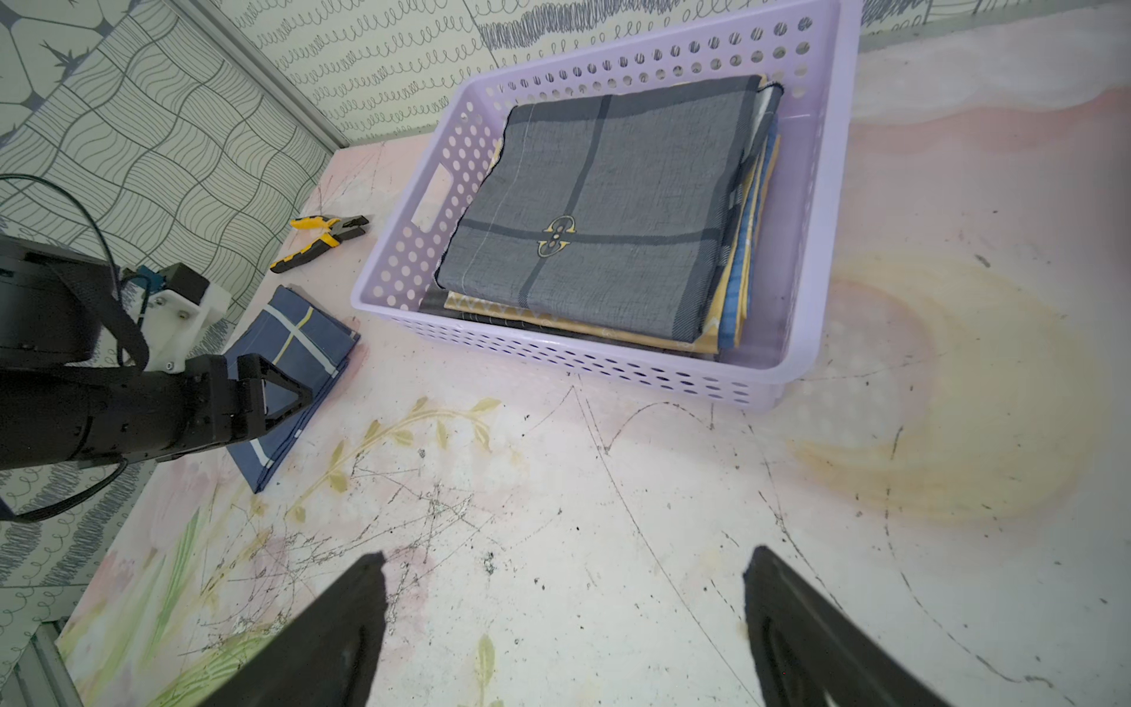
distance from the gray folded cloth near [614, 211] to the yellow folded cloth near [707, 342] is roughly 0.119 m
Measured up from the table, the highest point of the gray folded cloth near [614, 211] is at 0.068 m.
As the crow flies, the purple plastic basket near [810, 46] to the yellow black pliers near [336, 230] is 0.546 m.
